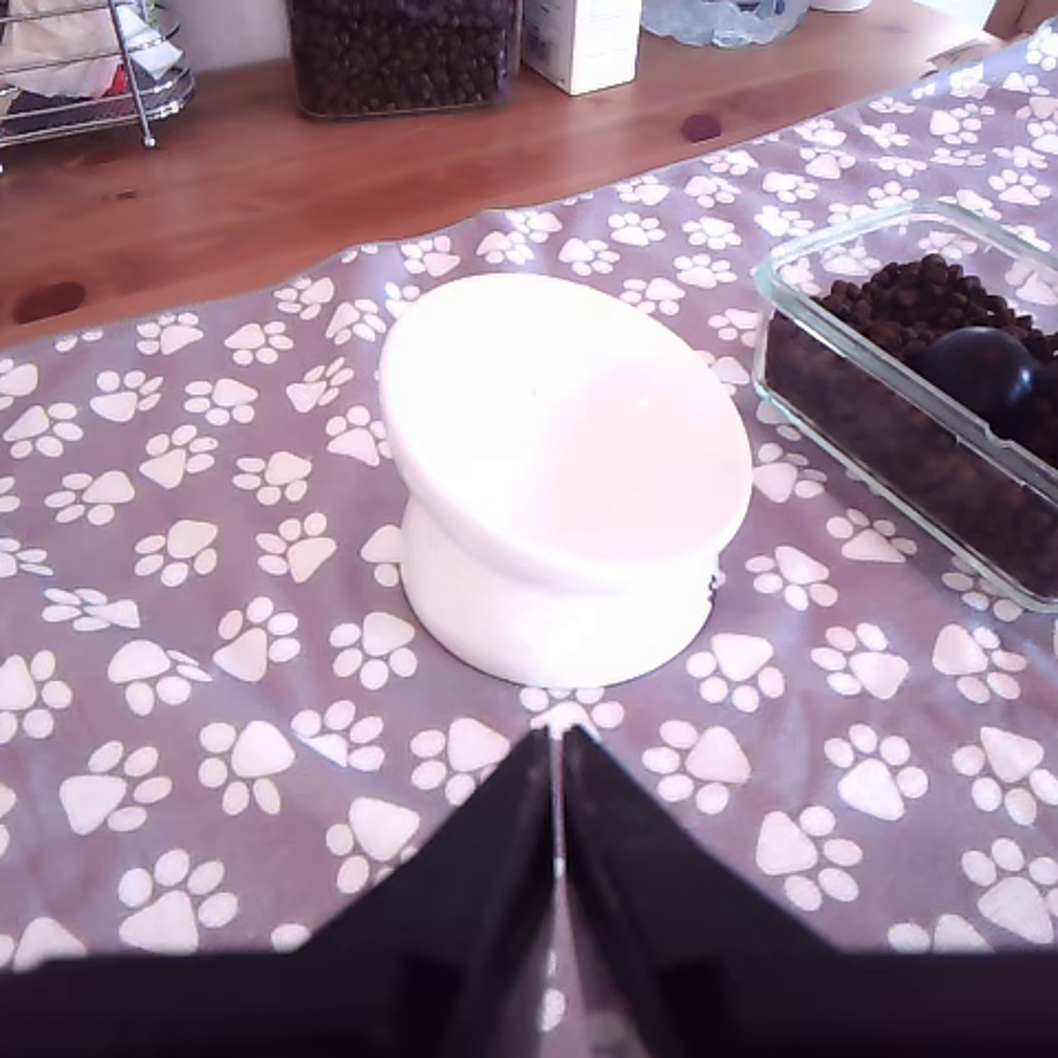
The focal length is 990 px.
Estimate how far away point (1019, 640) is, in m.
0.360
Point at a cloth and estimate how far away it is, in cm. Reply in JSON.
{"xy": [256, 393], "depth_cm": 44.1}
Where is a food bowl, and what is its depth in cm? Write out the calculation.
Location: (552, 472)
Edges: (547, 278), (596, 685)
Apparent span = √((596 - 547)² + (685 - 278)²) = 410 px
Physical span ≈ 14.8 cm
Depth = focal length · physical span / apparent span = 990 · 14.8 / 410 = 35.7 cm
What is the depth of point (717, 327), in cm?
48.9
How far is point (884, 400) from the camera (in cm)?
38.0
